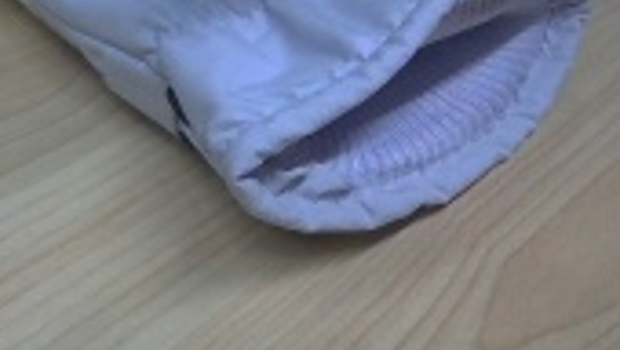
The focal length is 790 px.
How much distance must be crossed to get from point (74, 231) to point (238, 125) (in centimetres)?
4.8

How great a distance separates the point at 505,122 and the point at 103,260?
10.1 centimetres

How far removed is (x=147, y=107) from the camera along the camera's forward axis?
192 mm

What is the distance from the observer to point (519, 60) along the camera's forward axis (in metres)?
0.200

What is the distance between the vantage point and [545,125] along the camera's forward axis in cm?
20.5

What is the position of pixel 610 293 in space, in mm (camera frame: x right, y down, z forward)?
(61, 24, 165)

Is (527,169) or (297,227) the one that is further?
(527,169)

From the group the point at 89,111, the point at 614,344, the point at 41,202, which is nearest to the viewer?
the point at 614,344

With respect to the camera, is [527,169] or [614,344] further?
[527,169]

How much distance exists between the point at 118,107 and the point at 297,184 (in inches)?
2.74

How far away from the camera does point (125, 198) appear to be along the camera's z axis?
183 millimetres

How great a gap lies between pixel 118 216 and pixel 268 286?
0.040m

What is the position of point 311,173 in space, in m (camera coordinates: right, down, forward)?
(0.000, -0.001, 0.164)

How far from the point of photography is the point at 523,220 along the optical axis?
0.179 metres

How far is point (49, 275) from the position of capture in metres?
0.166

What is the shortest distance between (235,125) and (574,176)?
0.280 ft

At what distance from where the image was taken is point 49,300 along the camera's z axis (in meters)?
0.160

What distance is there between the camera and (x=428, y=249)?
0.173 metres

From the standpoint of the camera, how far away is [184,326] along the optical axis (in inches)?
6.16

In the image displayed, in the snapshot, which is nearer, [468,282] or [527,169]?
[468,282]

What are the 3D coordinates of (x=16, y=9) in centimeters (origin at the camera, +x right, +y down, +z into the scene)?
(-9.3, -5.3, 24.5)

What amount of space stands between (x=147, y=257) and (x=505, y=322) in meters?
0.074

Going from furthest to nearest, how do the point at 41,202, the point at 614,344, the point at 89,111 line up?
the point at 89,111, the point at 41,202, the point at 614,344
